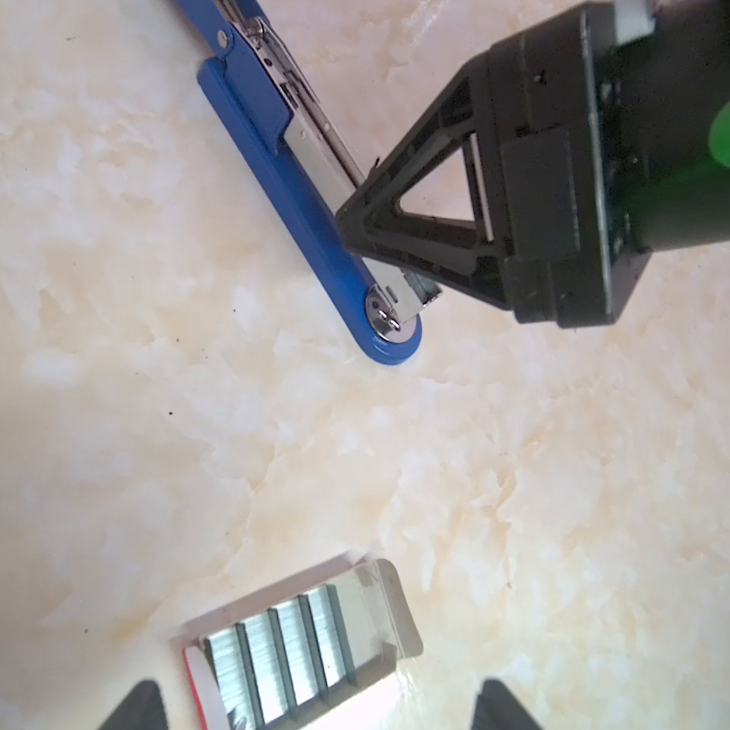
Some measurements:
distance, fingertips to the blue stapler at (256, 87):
22.0 centimeters
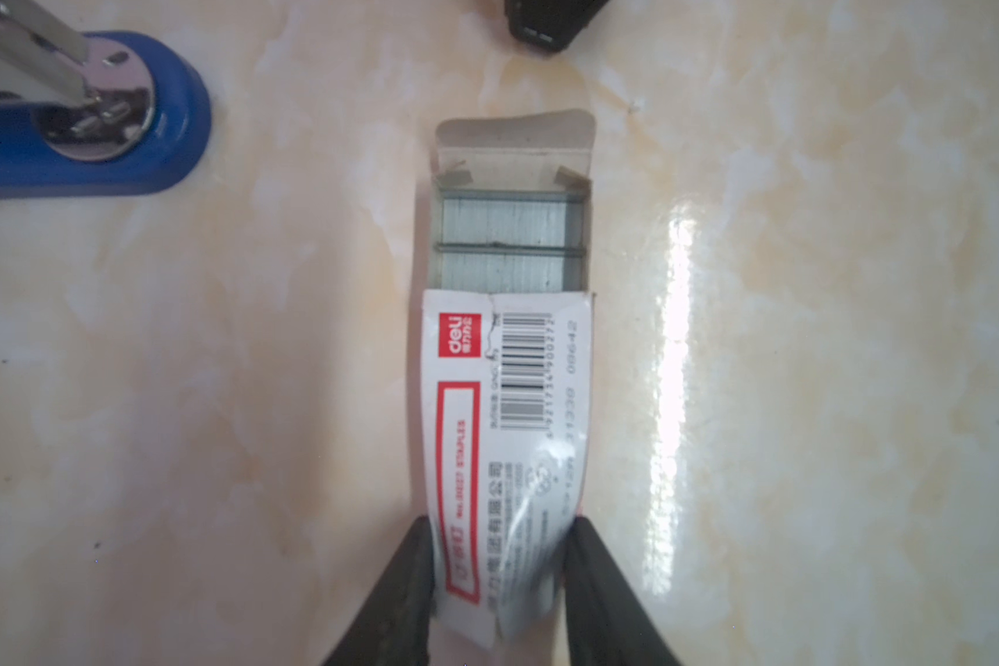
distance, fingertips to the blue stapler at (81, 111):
13.9 centimeters
